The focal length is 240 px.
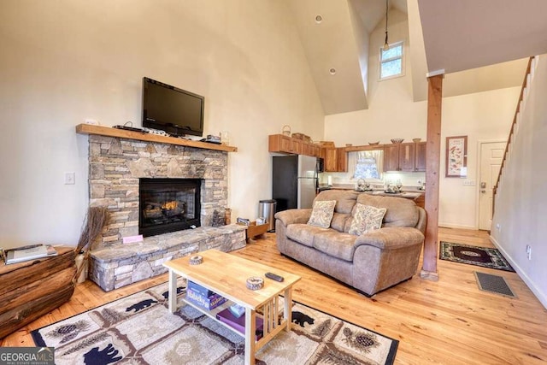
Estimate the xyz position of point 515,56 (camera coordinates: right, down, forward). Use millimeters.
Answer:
(2504, -1298, 2447)

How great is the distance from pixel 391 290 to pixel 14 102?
420 centimetres

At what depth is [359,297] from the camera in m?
2.37

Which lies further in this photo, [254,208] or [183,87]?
[254,208]

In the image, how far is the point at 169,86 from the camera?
3.28 m

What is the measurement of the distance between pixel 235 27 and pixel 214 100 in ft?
5.07

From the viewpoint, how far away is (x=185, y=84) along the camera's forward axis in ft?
11.9

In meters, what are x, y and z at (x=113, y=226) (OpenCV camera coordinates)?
(-1.89, 0.52, 2.80)

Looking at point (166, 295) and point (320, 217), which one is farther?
point (320, 217)

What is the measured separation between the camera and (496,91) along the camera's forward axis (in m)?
5.18

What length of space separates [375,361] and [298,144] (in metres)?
4.69

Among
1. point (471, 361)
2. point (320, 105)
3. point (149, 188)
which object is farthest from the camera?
point (320, 105)

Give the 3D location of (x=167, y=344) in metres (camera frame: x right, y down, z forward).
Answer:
(-0.74, 1.13, 1.65)

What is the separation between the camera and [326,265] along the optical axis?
2.79 meters

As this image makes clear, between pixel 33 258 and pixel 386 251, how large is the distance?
10.1 ft

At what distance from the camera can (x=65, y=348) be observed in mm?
1598

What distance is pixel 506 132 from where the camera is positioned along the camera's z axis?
507cm

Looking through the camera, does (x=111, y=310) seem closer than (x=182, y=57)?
Yes

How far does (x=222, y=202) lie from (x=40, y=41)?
2.89 meters

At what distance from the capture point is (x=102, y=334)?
1.74 m

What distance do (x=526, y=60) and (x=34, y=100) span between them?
779 centimetres

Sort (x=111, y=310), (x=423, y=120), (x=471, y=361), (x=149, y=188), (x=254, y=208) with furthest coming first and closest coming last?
1. (x=423, y=120)
2. (x=254, y=208)
3. (x=149, y=188)
4. (x=111, y=310)
5. (x=471, y=361)

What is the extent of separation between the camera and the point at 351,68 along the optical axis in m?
6.07
